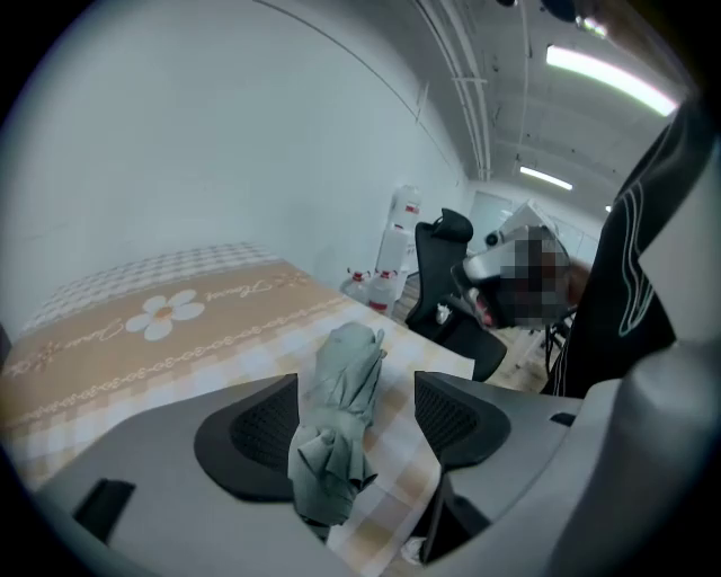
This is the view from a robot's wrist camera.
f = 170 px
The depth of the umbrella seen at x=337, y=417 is 12.4 cm.
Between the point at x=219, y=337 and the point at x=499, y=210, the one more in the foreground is the point at x=219, y=337.
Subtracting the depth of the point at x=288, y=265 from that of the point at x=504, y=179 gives 253.5 cm.
